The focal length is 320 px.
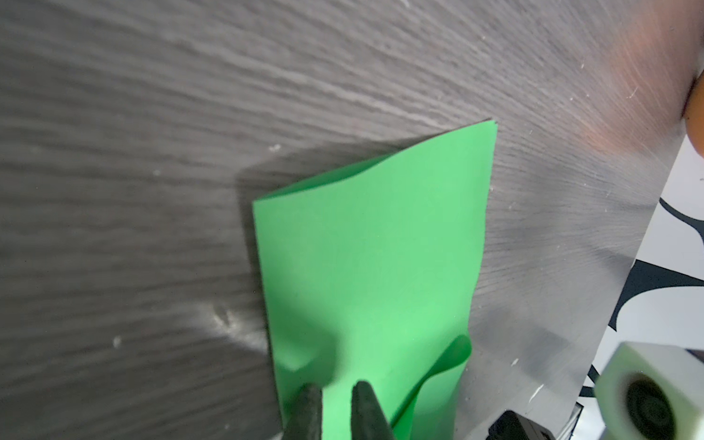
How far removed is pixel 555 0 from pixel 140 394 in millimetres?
170

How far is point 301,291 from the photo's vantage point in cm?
7.7

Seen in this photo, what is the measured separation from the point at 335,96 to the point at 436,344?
0.099 metres

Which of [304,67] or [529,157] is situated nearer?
[304,67]

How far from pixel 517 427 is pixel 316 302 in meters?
0.123

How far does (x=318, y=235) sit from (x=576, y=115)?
159mm

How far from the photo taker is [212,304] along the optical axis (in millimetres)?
66

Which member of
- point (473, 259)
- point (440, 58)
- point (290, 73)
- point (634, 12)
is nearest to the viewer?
point (290, 73)

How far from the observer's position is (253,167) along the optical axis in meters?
0.063

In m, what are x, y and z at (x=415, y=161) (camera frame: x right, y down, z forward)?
(0.018, -0.016, 0.092)

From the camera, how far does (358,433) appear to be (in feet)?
0.239

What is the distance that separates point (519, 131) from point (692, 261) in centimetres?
55.3

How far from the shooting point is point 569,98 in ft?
0.509

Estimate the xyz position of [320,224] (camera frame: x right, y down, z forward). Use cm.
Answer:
(-0.8, 0.1, 7.5)

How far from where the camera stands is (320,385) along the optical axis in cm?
9.1

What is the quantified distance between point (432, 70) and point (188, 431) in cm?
10.5

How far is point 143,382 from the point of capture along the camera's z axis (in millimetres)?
61

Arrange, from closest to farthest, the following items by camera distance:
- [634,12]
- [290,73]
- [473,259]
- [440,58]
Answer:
[290,73] → [440,58] → [473,259] → [634,12]

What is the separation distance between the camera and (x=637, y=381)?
10.9 cm

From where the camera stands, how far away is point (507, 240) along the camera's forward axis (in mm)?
156

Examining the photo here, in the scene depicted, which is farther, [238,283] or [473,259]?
[473,259]

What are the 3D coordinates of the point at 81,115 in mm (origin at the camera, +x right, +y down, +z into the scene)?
(-40, -14, 44)

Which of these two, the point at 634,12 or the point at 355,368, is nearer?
the point at 355,368
